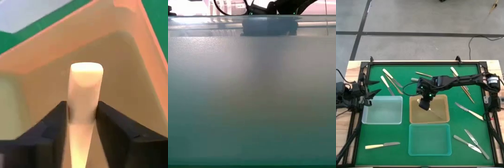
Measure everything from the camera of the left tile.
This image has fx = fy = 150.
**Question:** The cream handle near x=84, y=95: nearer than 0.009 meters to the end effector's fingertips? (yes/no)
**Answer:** No

